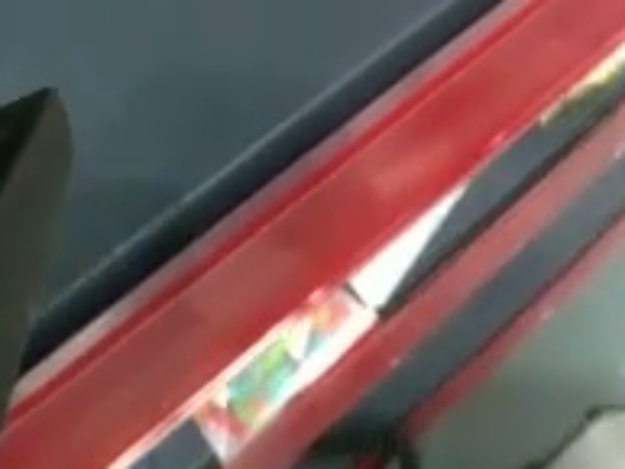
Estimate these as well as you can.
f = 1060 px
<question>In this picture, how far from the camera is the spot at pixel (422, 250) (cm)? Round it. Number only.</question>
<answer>67</answer>
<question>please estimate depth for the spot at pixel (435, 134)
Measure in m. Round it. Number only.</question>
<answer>0.26</answer>
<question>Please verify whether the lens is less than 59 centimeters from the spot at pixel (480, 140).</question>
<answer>yep</answer>
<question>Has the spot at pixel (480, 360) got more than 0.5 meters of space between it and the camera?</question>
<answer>yep</answer>
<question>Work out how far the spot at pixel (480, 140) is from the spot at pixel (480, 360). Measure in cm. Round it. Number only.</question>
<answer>82</answer>
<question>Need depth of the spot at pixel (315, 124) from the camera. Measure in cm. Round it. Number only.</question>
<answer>25</answer>
